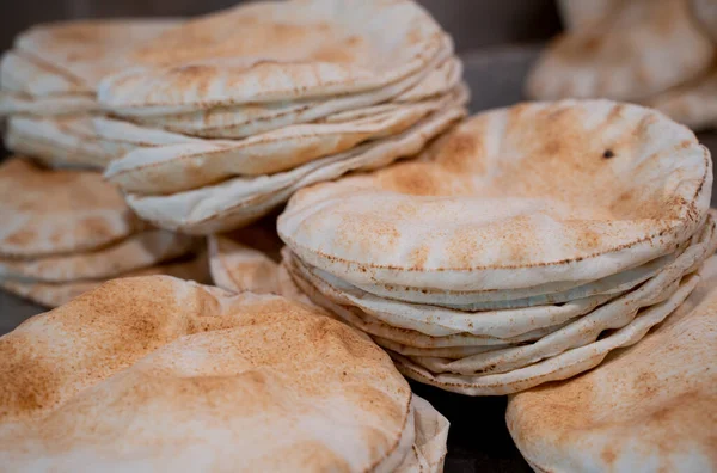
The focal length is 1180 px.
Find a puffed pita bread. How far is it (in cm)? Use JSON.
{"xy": [514, 201], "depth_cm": 57.8}
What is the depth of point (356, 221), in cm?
55.1
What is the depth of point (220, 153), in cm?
61.9
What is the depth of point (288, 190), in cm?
63.3
